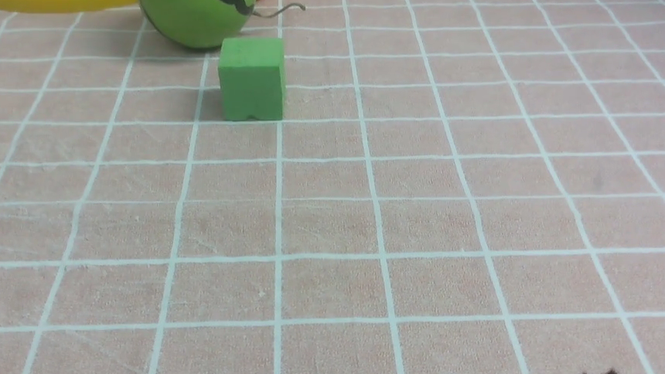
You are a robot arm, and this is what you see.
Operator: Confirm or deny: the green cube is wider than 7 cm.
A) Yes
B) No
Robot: B
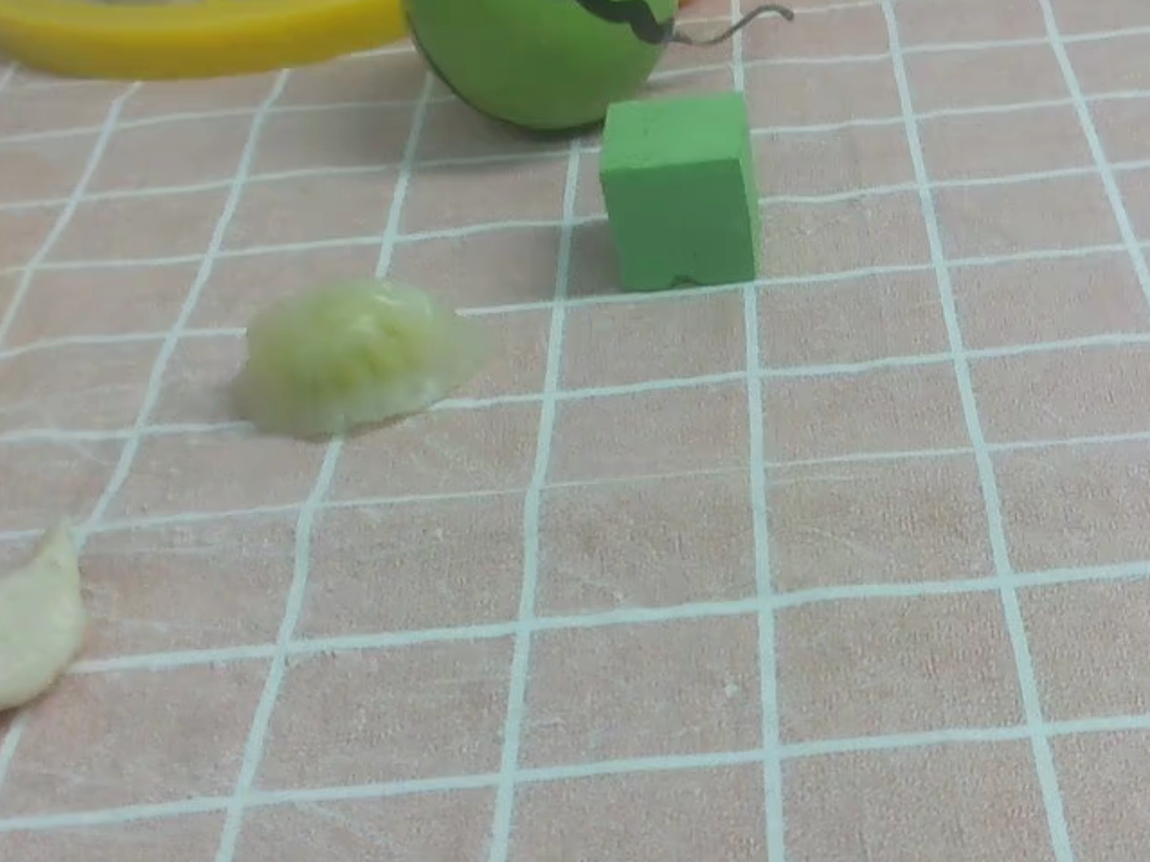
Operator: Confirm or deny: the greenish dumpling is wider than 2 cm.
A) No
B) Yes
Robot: B
